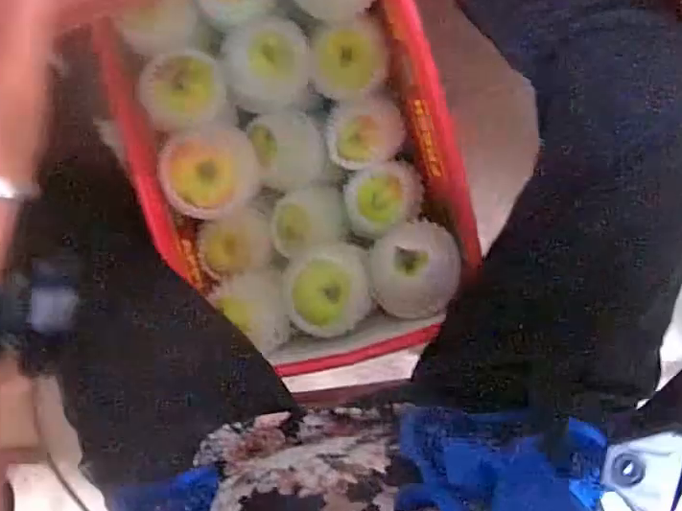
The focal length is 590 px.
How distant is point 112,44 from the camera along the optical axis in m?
0.462

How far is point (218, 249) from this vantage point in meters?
0.559

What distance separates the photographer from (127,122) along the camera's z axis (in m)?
0.473

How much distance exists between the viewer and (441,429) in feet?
1.123

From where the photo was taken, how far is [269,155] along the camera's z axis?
1.779ft
